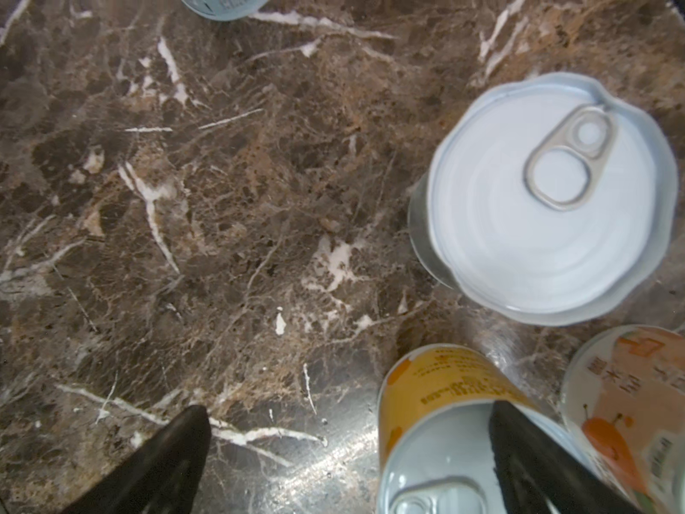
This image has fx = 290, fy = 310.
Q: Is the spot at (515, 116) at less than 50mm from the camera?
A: No.
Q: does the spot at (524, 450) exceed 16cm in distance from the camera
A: No.
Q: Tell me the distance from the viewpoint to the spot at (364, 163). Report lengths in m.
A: I'd say 0.158m.
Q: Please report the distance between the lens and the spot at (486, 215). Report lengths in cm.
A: Depth: 9.4cm.
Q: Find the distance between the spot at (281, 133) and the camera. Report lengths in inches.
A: About 6.4in.
